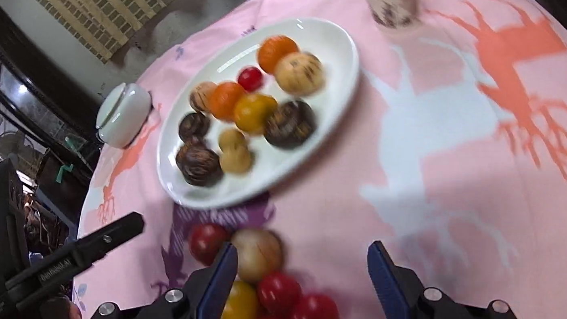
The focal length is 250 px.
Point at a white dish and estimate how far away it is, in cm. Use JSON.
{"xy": [321, 38], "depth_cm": 24.8}
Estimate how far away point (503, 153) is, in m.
0.135
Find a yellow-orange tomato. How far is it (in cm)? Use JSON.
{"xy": [252, 111], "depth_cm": 21.4}
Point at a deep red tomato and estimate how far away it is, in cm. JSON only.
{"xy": [314, 315], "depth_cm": 13.6}
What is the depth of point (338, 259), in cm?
16.9
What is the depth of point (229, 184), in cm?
22.8
